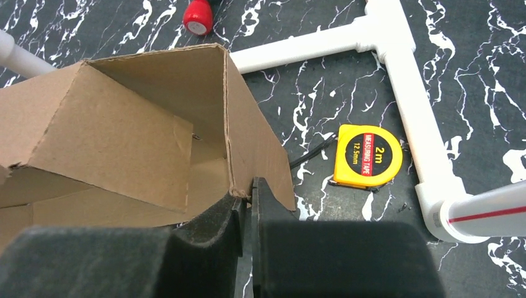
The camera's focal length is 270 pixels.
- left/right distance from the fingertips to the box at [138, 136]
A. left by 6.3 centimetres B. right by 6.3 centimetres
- A
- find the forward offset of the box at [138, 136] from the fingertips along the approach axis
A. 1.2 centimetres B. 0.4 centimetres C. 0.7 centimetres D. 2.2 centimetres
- D
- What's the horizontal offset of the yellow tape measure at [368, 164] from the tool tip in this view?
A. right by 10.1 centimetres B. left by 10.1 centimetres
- A
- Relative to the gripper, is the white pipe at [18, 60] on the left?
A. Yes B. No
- A
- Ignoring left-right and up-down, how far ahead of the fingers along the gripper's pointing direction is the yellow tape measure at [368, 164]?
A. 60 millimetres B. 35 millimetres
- A
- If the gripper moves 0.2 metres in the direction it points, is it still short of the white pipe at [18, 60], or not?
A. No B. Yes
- A
